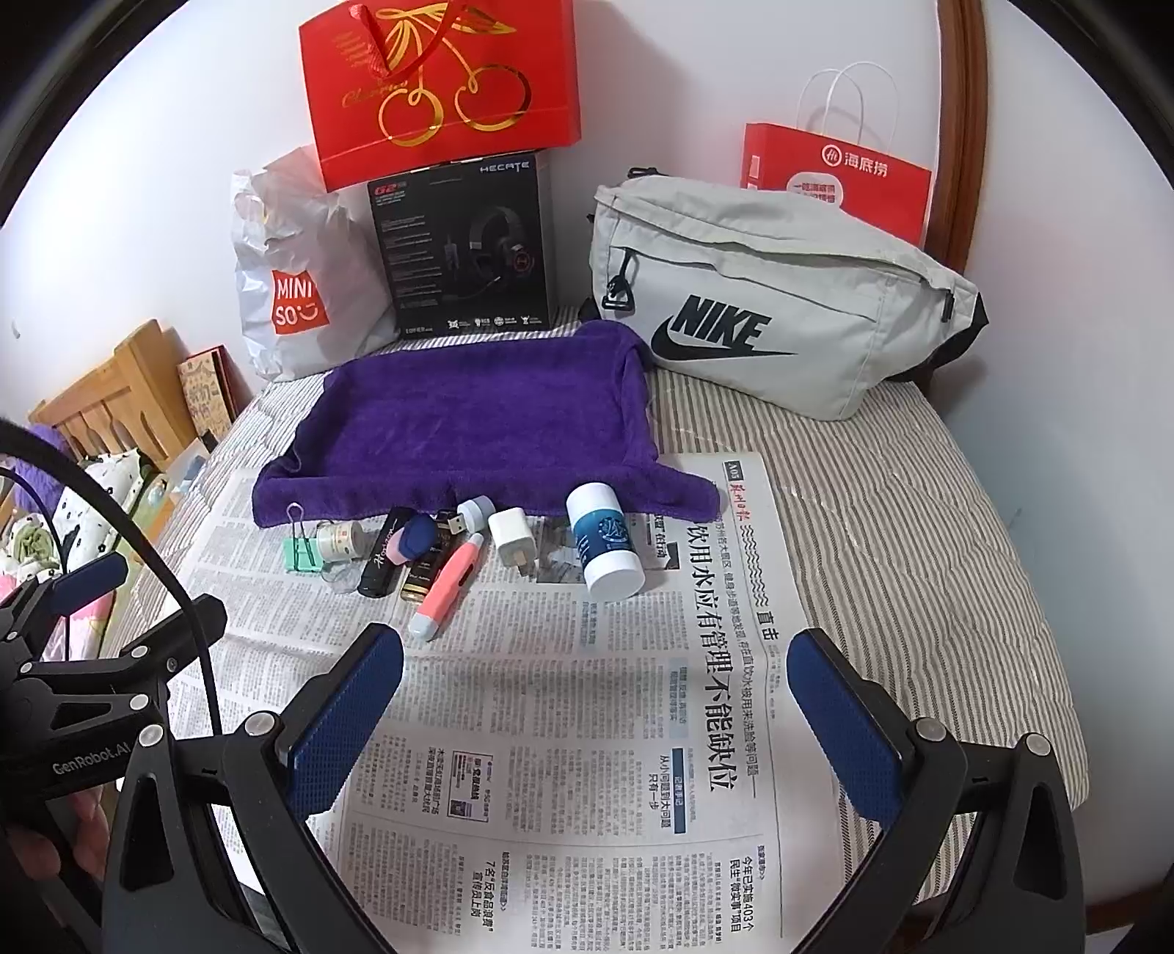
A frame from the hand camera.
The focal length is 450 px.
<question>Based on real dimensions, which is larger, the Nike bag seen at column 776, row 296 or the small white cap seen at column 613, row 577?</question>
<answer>the Nike bag</answer>
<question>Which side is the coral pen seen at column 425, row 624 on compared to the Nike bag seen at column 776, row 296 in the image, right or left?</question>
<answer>left</answer>
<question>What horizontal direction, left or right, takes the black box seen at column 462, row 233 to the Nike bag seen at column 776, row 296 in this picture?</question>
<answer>right</answer>
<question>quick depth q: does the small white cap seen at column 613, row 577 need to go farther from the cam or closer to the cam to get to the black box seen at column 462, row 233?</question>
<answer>farther</answer>
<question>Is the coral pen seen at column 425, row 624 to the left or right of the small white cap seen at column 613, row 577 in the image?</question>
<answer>left</answer>
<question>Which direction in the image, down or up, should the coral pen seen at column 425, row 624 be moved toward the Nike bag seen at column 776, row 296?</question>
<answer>up</answer>
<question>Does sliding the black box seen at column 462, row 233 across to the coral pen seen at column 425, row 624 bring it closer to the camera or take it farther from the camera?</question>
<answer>closer</answer>
